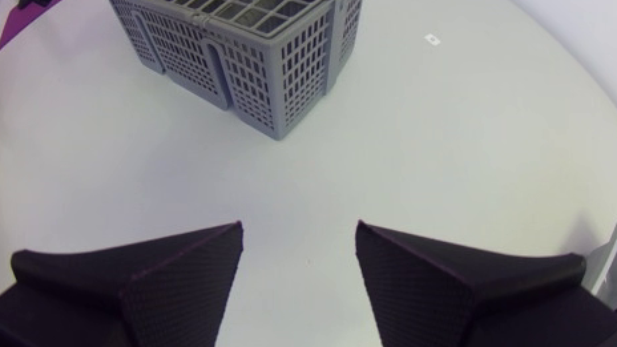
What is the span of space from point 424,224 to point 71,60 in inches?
19.28

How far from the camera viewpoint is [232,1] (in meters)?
0.167

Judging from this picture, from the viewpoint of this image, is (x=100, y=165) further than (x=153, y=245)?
Yes

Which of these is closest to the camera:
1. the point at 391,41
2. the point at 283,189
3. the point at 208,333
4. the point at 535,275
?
the point at 535,275

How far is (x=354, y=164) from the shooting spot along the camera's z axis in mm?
256

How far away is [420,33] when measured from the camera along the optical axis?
328 millimetres

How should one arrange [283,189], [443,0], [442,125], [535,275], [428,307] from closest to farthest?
[535,275]
[428,307]
[283,189]
[442,125]
[443,0]

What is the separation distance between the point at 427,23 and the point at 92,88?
436 mm

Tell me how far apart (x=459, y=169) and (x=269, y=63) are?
194 millimetres

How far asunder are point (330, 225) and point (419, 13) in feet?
1.007

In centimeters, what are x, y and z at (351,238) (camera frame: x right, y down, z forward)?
(3.4, 5.1, 23.1)

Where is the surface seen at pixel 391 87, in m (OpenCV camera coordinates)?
(0.085, -0.087, 0.291)

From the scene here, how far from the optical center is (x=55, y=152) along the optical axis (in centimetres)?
25.6

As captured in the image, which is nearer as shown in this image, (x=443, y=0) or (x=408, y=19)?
(x=408, y=19)

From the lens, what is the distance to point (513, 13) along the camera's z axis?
0.370 m

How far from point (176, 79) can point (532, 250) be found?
1.289 feet

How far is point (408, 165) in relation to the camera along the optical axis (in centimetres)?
25.6

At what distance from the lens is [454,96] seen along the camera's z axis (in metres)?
0.290

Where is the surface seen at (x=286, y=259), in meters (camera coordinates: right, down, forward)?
(-0.016, 0.066, 0.223)

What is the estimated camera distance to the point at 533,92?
298mm

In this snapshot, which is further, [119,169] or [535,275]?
[119,169]

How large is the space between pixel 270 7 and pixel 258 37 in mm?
38

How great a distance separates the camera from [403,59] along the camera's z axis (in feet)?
1.012
